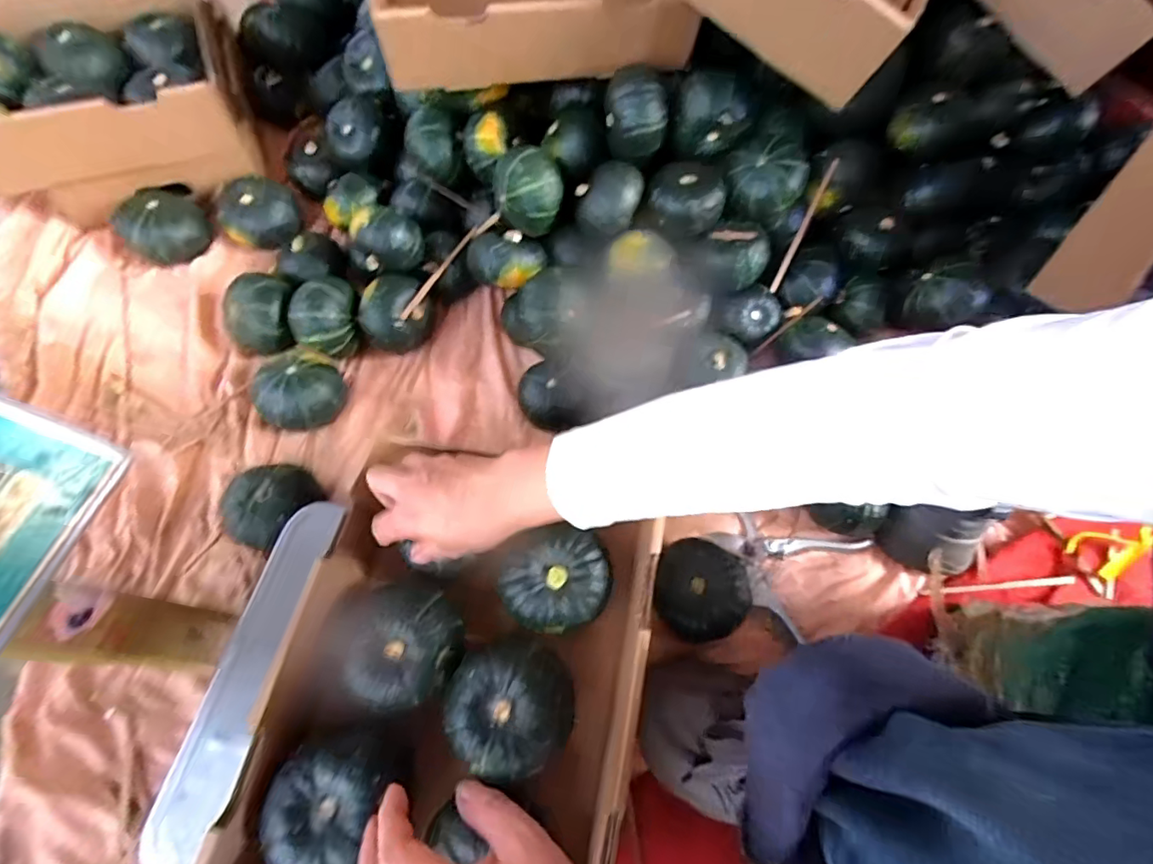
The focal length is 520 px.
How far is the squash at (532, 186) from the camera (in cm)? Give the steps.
Edge pixels: (529, 145), (529, 237)
True size ≈ 10.8 cm
Size in the image = 237 - 145 = 92 px
Distance from the camera = focal length * true size / size in the image = 520 * 10.8 / 92 = 61.0 cm
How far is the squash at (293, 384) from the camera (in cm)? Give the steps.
Edge pixels: (249, 389), (349, 389)
True size ≈ 11.6 cm
Size in the image = 349 - 249 = 100 px
Distance from the camera = focal length * true size / size in the image = 520 * 11.6 / 100 = 60.3 cm
